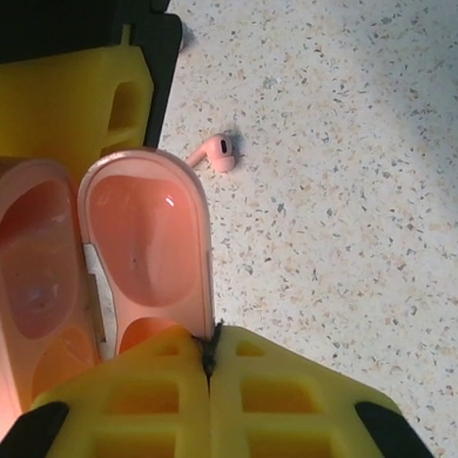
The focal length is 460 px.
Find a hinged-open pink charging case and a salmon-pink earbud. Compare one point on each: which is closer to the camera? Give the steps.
Hinged-open pink charging case: at (140, 210), depth ≈ 8.1 cm
Salmon-pink earbud: at (219, 149), depth ≈ 25.7 cm
Compare the depths: 8.1 < 25.7
Closer to the camera: hinged-open pink charging case
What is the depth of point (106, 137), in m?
0.093
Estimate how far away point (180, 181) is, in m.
0.075
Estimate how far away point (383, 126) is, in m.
0.245
